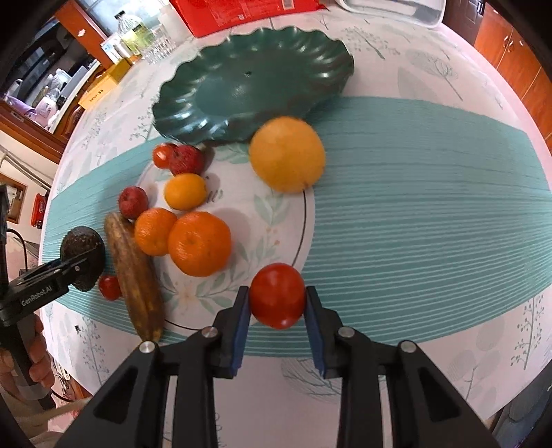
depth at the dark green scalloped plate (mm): 191
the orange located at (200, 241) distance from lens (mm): 129
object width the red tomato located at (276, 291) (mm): 29
